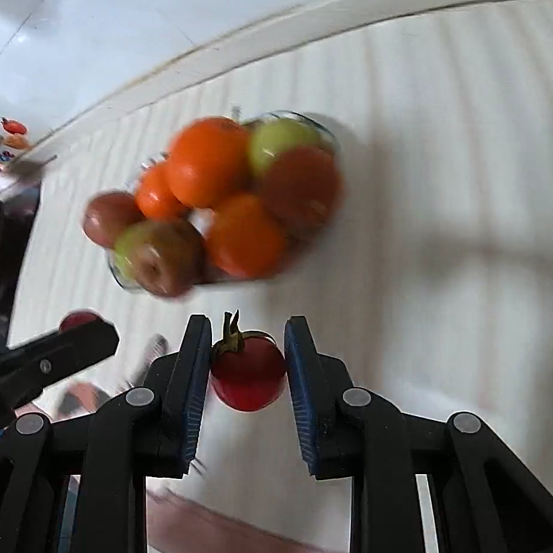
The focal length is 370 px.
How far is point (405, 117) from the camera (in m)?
0.278
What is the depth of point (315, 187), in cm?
22.3
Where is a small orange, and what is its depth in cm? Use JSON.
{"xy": [247, 243], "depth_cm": 25.9}
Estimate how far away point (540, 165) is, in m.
0.200
